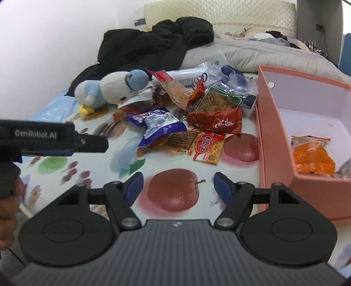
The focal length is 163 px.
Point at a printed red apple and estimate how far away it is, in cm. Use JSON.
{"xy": [173, 189], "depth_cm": 24.8}
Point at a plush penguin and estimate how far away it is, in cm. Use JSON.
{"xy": [110, 90], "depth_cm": 43.7}
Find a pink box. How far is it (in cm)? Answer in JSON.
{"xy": [279, 141], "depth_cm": 16.0}
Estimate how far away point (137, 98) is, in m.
0.400
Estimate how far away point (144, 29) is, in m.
1.739
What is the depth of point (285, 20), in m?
1.153
